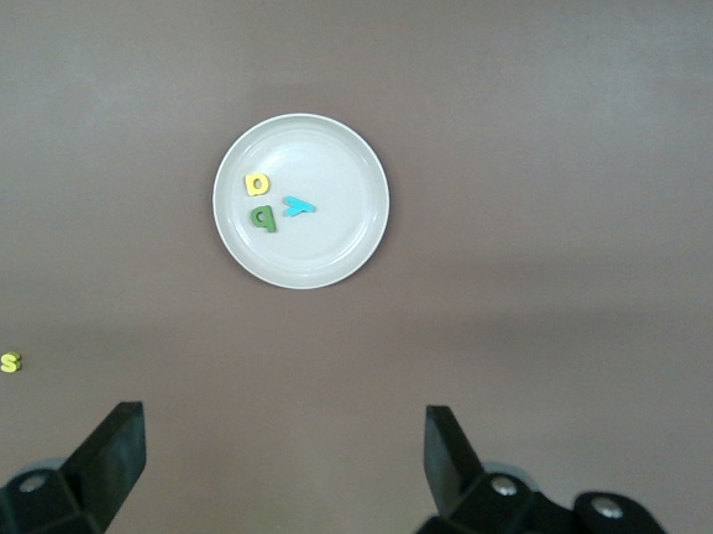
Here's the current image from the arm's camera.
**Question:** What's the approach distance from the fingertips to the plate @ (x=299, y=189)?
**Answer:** About 40.4 centimetres

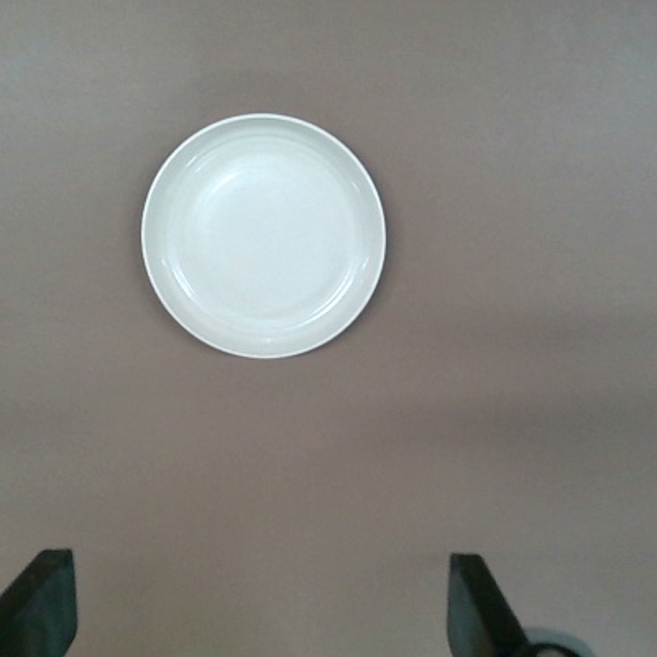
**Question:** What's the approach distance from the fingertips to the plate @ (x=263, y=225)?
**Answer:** About 38.6 centimetres

